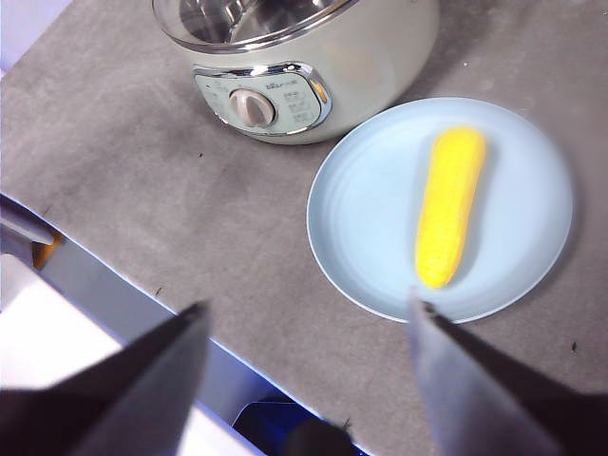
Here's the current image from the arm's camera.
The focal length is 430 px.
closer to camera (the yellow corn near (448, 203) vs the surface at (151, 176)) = the yellow corn near (448, 203)
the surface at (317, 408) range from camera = 31.8 centimeters
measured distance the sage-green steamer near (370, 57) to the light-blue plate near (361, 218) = 13.2 centimeters
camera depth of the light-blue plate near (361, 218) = 37.3 centimeters
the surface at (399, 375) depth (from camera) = 31.0 centimeters
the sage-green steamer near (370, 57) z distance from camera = 34.5 centimeters
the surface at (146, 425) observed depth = 8.8 centimeters
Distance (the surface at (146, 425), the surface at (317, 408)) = 25.1 centimeters
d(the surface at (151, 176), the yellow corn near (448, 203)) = 33.4 centimeters
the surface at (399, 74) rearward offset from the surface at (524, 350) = 8.3 centimeters
